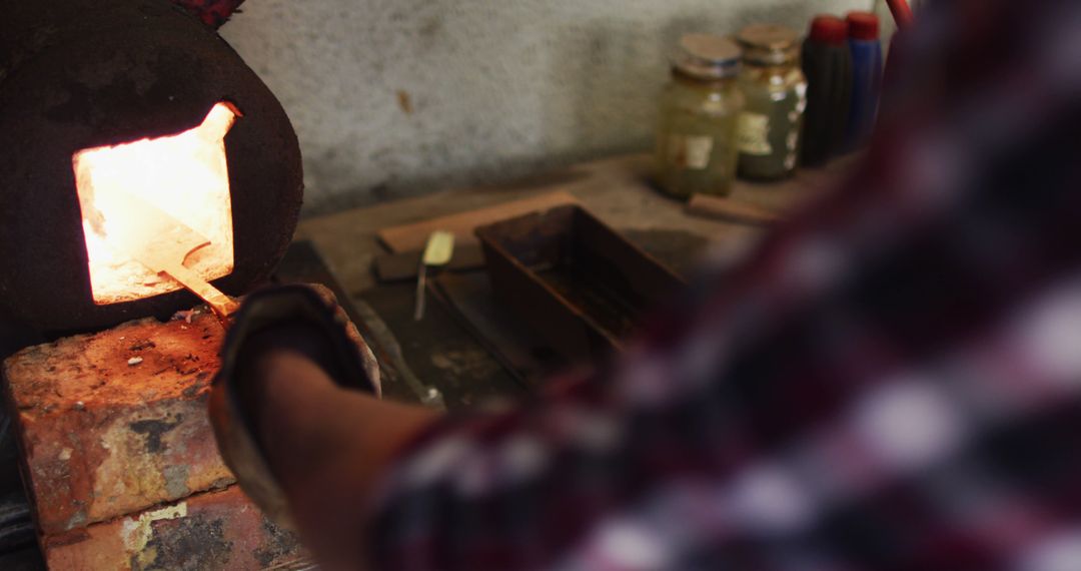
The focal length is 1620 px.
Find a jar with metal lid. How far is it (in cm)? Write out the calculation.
Location: (700, 118)
Endpoints: (689, 195), (711, 36)
Apparent span = sqrt((711 - 689)^2 + (195 - 36)^2) = 161 px
True span ≈ 18.4 cm
Depth = focal length * true span / apparent span = 1620 * 18.4 / 161 = 185.1 cm
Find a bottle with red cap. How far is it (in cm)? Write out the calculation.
Location: (826, 89)
Endpoints: (821, 165), (830, 16)
Apparent span = sqrt((830 - 821)^2 + (165 - 16)^2) = 149 px
True span ≈ 18.1 cm
Depth = focal length * true span / apparent span = 1620 * 18.1 / 149 = 196.8 cm
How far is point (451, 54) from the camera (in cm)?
186.6
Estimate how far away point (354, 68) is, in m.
1.817
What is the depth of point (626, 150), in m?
2.073
